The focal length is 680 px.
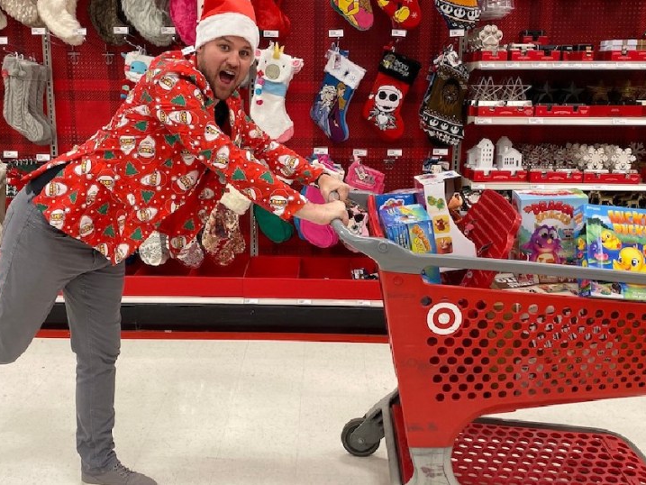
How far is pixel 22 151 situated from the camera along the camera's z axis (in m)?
4.30

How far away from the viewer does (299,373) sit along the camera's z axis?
332cm

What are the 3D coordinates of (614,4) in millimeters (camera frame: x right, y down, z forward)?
(1745, -1432, 4177)

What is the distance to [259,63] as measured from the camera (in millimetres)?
3914

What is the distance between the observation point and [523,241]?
1929 mm

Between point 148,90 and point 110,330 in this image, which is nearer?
point 148,90

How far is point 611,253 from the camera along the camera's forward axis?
1805mm

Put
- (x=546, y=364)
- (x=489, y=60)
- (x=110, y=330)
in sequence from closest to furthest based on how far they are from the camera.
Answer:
(x=546, y=364), (x=110, y=330), (x=489, y=60)

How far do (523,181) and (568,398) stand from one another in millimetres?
2196

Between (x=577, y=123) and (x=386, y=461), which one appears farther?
(x=577, y=123)

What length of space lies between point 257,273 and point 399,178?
108 centimetres

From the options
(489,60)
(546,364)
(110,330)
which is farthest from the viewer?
(489,60)

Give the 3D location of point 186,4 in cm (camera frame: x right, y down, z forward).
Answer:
(-77, -133, 379)

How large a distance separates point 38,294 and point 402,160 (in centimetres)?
275

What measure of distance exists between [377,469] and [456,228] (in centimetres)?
102

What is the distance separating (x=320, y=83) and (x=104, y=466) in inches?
107

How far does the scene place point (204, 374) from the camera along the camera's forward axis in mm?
3279

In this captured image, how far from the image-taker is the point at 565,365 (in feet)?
6.01

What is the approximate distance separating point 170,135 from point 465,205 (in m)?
2.26

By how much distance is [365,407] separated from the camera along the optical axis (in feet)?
9.88

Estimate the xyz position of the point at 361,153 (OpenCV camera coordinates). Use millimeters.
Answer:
(232, -534, 4119)

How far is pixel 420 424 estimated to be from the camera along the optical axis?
1.88 meters
